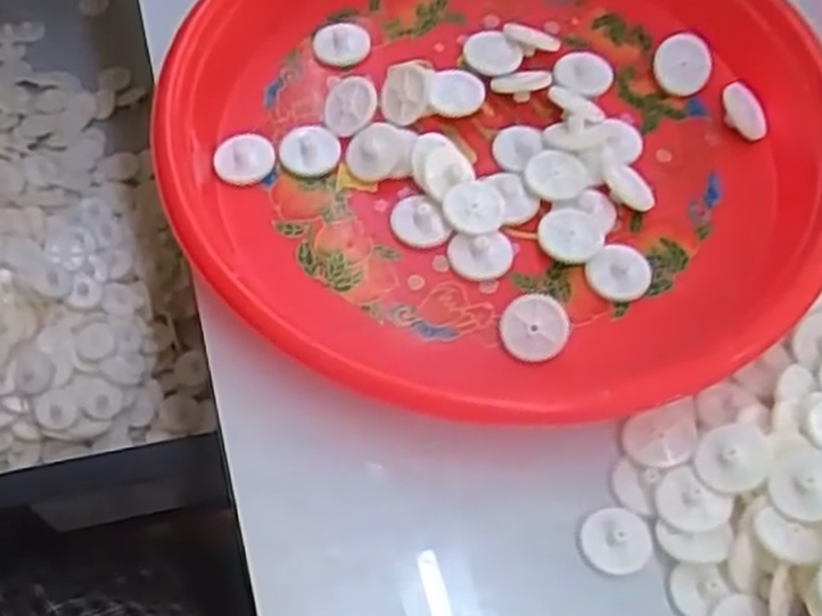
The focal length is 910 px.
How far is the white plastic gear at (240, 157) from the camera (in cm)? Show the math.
Edges: (212, 160), (275, 160)
True size ≈ 2.3 cm
Size in the image = 275 - 212 = 63 px
Depth = focal length · true size / size in the image = 910 · 2.3 / 63 = 33.2 cm
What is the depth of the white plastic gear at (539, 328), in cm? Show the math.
Edges: (498, 328), (570, 328)
True size ≈ 2.4 cm
Size in the image = 570 - 498 = 72 px
Depth = focal length · true size / size in the image = 910 · 2.4 / 72 = 30.3 cm
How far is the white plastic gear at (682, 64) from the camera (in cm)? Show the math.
Edges: (683, 32), (683, 97)
True size ≈ 2.5 cm
Size in the image = 97 - 32 = 65 px
Depth = focal length · true size / size in the image = 910 · 2.5 / 65 = 35.0 cm
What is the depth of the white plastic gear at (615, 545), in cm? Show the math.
Edges: (578, 541), (652, 541)
True size ≈ 2.2 cm
Size in the image = 652 - 578 = 74 px
Depth = focal length · true size / size in the image = 910 · 2.2 / 74 = 27.1 cm
